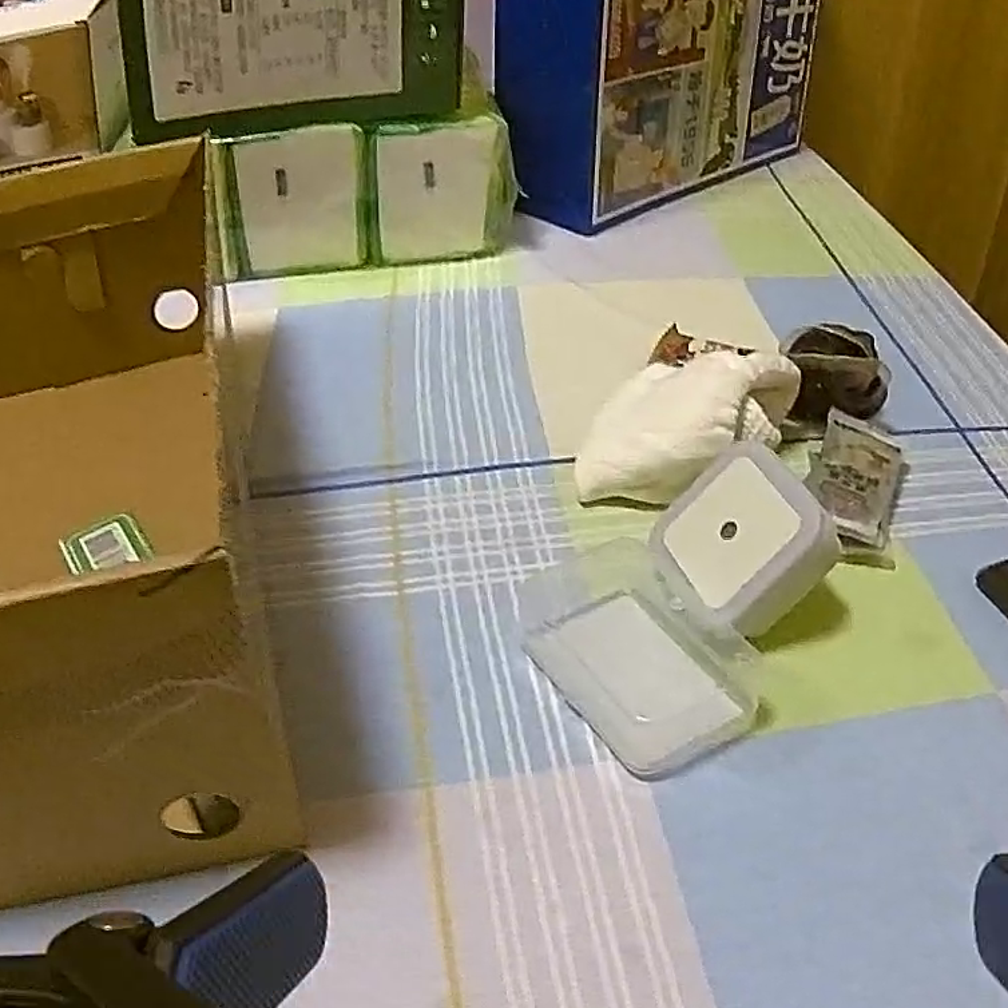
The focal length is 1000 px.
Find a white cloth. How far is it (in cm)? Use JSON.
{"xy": [667, 420], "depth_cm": 43.2}
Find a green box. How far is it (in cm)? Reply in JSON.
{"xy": [289, 10], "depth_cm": 45.8}
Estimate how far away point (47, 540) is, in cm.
39.5
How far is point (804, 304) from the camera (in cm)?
60.0
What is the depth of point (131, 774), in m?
0.25
